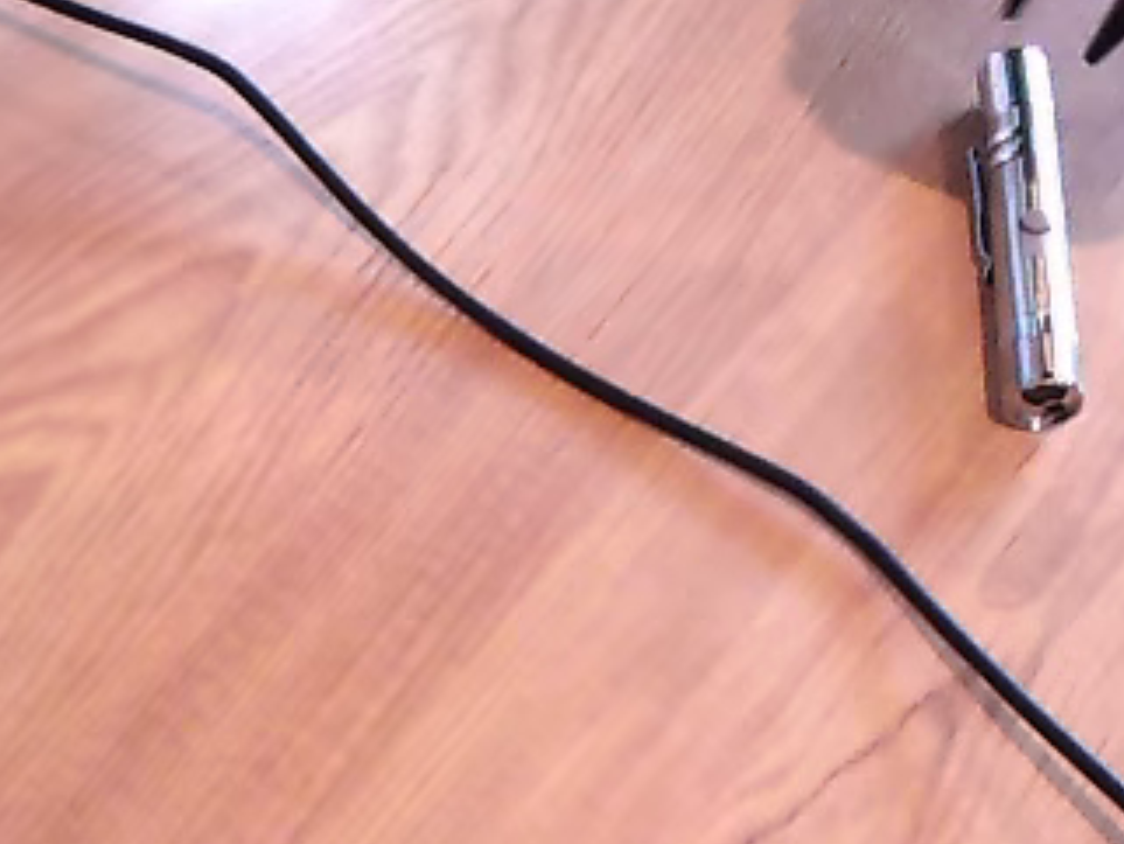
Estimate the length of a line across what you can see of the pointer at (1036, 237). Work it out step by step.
Actual size ≈ 2.2 cm
Endpoints: (976, 243), (1070, 235)
Apparent size = √((1070 - 976)² + (243 - 235)²) = 94 px
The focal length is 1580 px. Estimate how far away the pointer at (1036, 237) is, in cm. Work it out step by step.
Depth = focal length × actual size / apparent size = 1580 × 2.2 / 94 = 37.0 cm
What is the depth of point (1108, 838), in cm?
29.6
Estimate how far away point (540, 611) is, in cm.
31.6
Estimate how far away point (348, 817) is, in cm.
28.9
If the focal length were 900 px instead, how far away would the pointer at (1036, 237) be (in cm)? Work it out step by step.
Depth = focal length × actual size / apparent size = 900 × 2.2 / 94 = 21.1 cm
